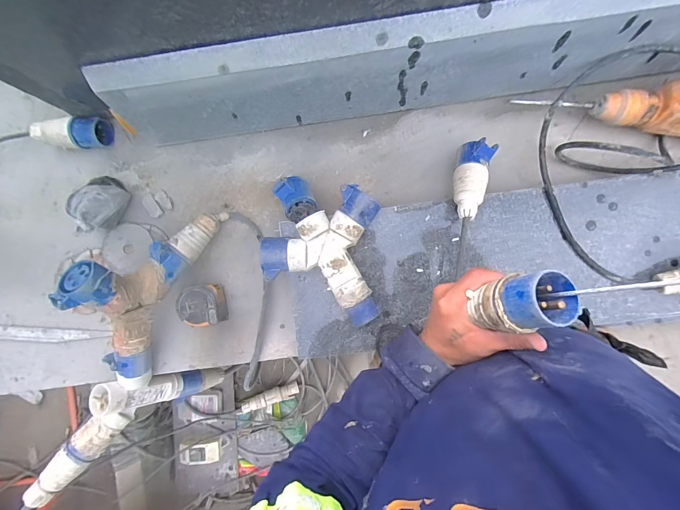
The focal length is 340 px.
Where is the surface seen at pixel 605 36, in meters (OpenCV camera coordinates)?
(0.346, -0.285, 0.441)

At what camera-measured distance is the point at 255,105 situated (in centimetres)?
48.8

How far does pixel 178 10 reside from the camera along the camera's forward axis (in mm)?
348

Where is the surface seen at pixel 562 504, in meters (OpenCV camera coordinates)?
(0.125, 0.140, 0.191)

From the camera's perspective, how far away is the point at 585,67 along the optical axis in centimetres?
48.7

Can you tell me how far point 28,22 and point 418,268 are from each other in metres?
0.537

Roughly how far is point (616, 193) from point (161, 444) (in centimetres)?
148.4

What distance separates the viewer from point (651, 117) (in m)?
0.488

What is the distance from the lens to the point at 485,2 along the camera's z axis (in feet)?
1.289

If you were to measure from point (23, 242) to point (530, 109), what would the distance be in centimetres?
84.1

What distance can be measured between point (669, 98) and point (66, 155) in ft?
2.999

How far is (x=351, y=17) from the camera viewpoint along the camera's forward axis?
0.392m

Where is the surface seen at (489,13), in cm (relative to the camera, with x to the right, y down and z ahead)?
(17.7, -28.6, 40.1)

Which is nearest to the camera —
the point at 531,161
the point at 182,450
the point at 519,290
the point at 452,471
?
the point at 452,471

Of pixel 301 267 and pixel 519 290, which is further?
pixel 301 267

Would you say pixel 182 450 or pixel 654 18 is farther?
pixel 182 450

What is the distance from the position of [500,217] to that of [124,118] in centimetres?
56.8

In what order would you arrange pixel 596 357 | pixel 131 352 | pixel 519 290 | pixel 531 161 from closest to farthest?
pixel 519 290
pixel 596 357
pixel 131 352
pixel 531 161

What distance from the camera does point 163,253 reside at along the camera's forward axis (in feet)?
1.598

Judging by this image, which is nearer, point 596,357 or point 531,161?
point 596,357

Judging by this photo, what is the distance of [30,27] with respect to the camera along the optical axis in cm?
34.7

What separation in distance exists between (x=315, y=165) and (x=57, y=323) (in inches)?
19.92

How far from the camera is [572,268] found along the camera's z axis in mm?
511
